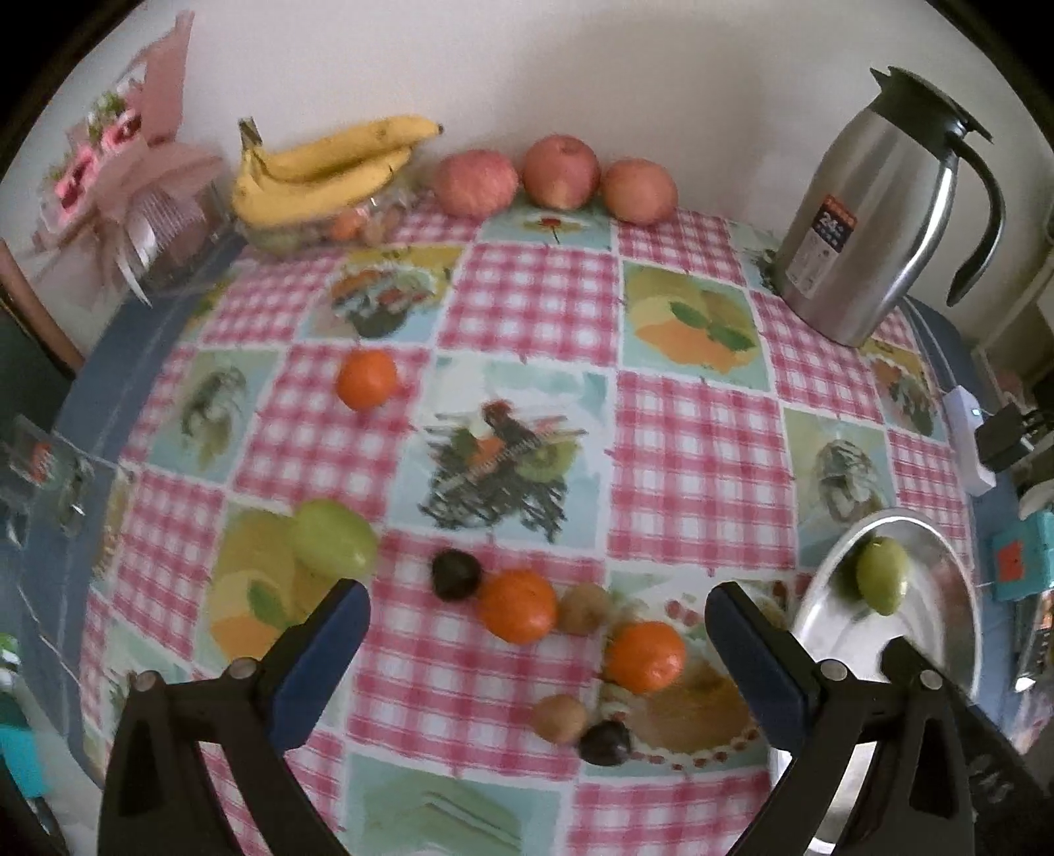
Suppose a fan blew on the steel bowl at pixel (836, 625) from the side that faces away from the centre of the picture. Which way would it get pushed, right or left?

left

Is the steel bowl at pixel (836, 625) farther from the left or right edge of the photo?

left

